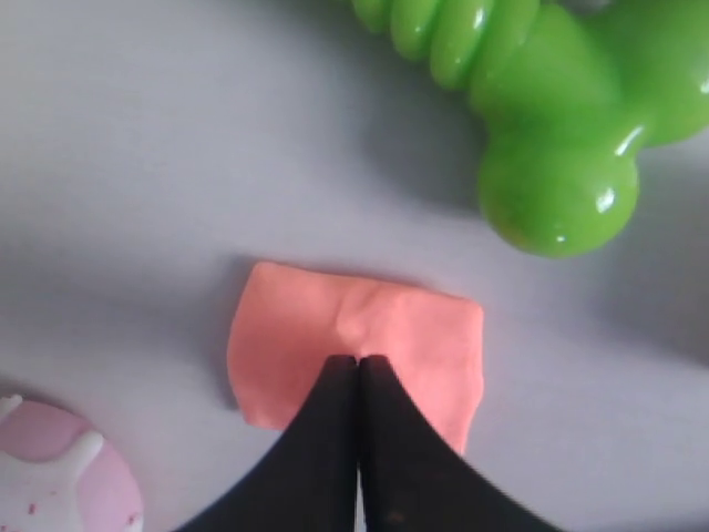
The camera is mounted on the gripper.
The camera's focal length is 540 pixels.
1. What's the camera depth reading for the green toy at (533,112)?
4.1 inches
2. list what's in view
glossy green bulbous object, coral-pink block-like piece, pink and white rounded object, dark gripper tip
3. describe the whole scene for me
A dark pointed gripper tip reaches in from the bottom over a coral-pink, roughly rectangular piece on a plain grey surface. A shiny green object with rounded bulges and ridges fills the top right, partly out of frame. A pink and white rounded object is cut off at the bottom left.
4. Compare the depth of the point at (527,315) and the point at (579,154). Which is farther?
The point at (527,315)
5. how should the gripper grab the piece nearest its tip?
Gently by its edges, it looks soft
